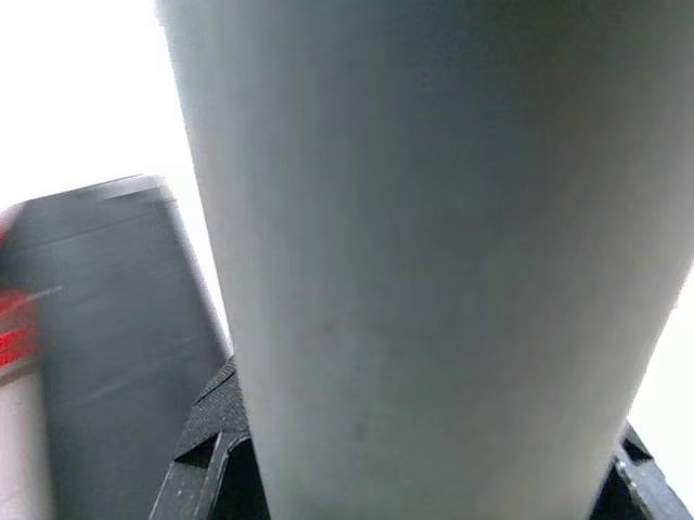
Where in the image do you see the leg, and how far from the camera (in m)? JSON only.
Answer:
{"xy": [434, 239], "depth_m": 0.047}

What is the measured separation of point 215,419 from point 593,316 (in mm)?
56

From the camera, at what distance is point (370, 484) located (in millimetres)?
58

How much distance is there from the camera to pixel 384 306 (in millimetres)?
49

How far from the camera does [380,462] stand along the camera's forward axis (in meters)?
0.06

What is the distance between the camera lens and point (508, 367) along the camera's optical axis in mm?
48

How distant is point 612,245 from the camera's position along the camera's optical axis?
4.6cm

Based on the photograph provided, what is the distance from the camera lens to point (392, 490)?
0.06 meters

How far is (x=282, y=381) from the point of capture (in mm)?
56

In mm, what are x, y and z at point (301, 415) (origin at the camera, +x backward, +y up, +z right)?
(-57, -22, -5)

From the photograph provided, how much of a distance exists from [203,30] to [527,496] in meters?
0.07

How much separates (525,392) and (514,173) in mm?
24

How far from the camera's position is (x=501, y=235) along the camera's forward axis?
4.7cm

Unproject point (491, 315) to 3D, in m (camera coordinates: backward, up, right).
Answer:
(-0.048, -0.007, 0.017)
